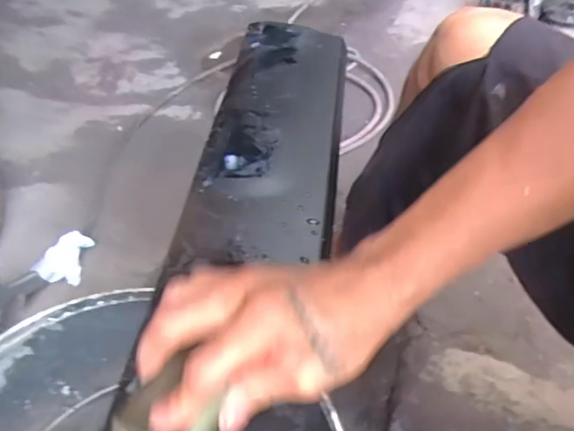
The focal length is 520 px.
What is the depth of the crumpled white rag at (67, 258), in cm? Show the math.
Endpoints: (79, 231), (50, 283)
True size ≈ 10.2 cm
Size in the image = sqrt((79 - 50)^2 + (283 - 231)^2) = 60 px
Distance = focal length * true size / size in the image = 520 * 10.2 / 60 = 88.4 cm
